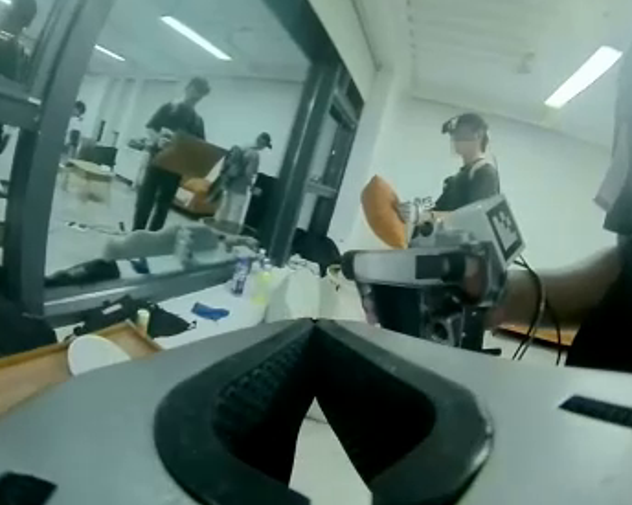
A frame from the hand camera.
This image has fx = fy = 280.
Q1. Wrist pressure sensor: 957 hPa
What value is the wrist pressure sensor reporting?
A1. 957 hPa

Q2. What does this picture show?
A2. A gripper's dark jaws are in front of a cluttered white table, with a person wearing a cap and holding something orange on the right and more people visible through or reflected in a large window on the left.

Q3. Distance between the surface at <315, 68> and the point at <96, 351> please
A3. Roughly 2229 mm.

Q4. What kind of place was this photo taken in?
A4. An indoor room with white walls, like a lab or workshop

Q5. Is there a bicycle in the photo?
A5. No, there isn't.

